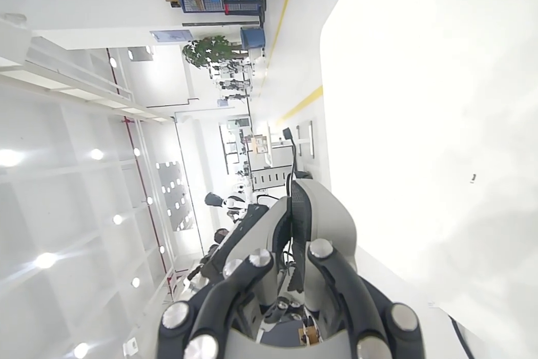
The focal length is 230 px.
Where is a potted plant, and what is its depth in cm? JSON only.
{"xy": [215, 49], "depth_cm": 466.9}
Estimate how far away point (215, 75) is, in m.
5.912
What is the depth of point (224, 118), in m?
6.650
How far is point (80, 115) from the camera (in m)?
5.309
